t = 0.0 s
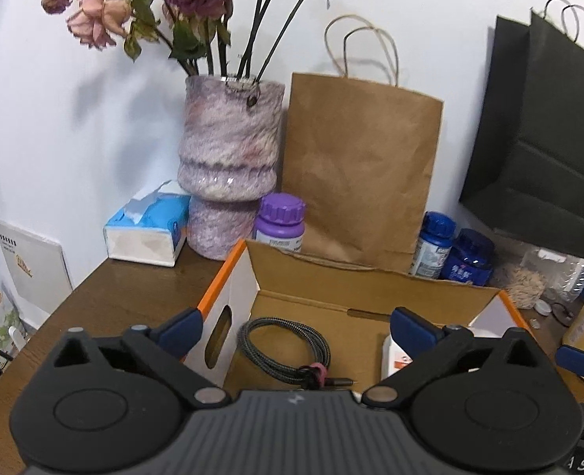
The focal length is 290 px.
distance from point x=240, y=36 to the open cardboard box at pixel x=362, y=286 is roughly 38.5 cm
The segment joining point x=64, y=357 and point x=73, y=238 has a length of 68.9 cm.
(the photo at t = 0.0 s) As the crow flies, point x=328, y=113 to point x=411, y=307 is 25.8 cm.
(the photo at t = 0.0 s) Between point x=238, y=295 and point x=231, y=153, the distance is 15.3 cm.
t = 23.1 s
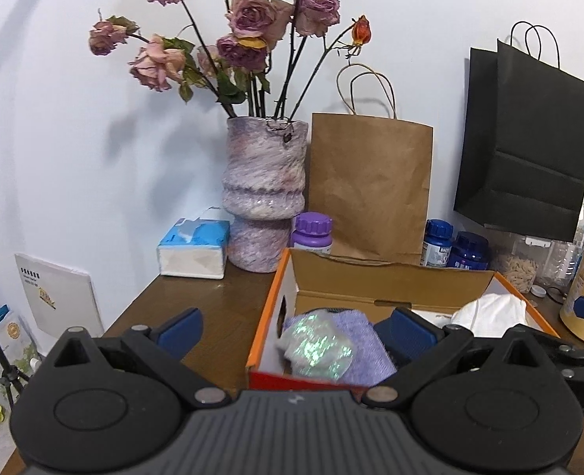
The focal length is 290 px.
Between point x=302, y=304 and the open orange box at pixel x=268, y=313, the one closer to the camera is the open orange box at pixel x=268, y=313.
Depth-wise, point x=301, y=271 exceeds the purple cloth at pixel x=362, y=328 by 11.6 cm.
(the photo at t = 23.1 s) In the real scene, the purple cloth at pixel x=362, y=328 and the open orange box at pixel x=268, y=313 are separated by 10.4 cm, point to point.
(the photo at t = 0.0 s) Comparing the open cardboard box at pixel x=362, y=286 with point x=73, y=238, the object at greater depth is point x=73, y=238.
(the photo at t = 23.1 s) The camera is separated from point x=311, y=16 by 26.9 cm.
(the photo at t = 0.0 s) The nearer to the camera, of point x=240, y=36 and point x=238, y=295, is point x=238, y=295.
